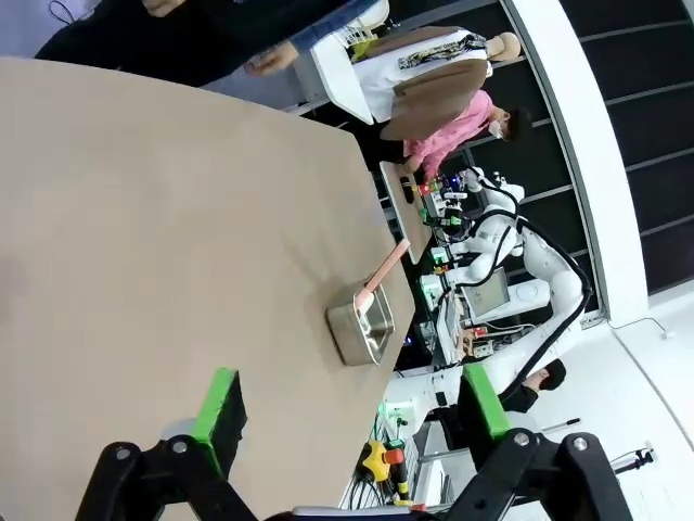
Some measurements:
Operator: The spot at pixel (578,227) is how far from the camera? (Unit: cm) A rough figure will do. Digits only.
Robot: 405
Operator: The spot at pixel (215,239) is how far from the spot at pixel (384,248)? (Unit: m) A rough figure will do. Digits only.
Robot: 0.73
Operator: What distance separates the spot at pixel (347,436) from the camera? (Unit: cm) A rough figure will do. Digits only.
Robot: 57
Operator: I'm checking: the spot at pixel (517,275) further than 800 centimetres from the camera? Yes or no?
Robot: no
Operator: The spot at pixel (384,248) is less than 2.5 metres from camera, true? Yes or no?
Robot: yes
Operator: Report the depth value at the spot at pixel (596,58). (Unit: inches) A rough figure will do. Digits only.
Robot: 125
